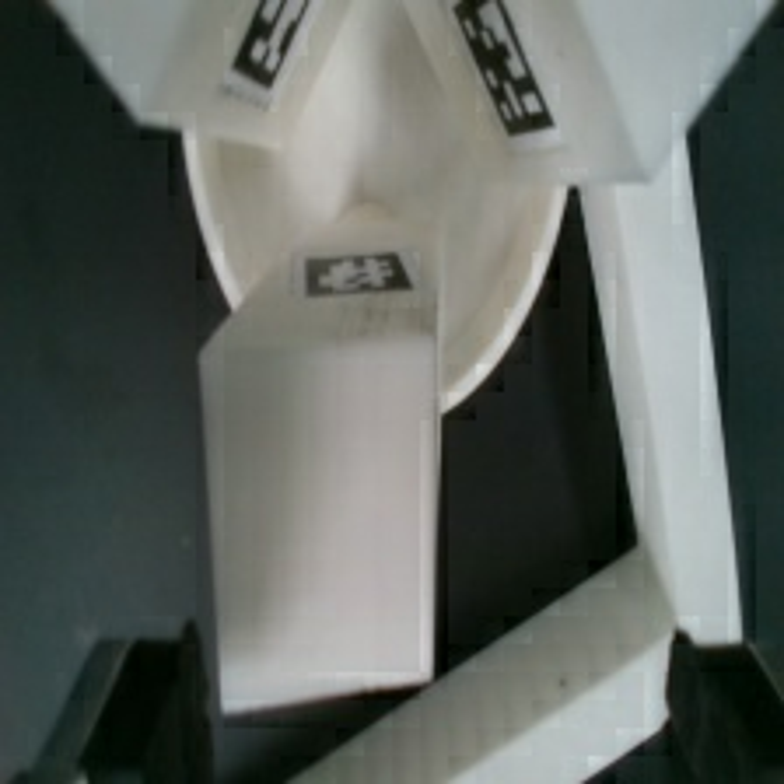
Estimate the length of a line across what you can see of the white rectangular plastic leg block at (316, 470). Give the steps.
Actual size: about 3.4 cm
Opposite edges: (211, 477), (435, 463)
Size in pixels = sqrt((435 - 211)^2 + (477 - 463)^2) = 224 px
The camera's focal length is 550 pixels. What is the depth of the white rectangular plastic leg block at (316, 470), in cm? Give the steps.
Distance from the camera = focal length * actual size / size in pixels = 550 * 3.4 / 224 = 8.3 cm
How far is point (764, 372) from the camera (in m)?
0.196
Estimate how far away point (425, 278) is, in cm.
10.8
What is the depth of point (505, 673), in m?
0.201
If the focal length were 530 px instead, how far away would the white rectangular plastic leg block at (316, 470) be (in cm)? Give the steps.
Distance from the camera = focal length * actual size / size in pixels = 530 * 3.4 / 224 = 8.0 cm
